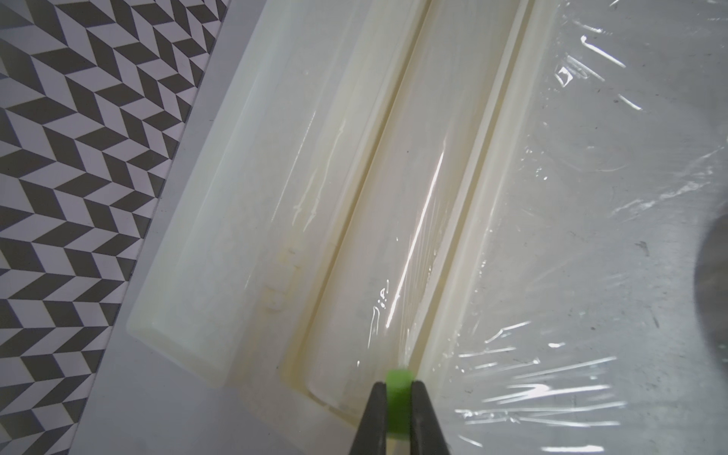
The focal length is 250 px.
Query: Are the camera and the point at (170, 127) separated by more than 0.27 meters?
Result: Yes.
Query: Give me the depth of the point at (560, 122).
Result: Somewhere near 15.9 centimeters.
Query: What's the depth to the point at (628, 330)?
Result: Depth: 13.2 centimeters.
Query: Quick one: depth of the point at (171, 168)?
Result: The depth is 35.3 centimeters.
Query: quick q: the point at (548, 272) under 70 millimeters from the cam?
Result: No.
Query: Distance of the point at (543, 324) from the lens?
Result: Depth: 14.4 centimeters.
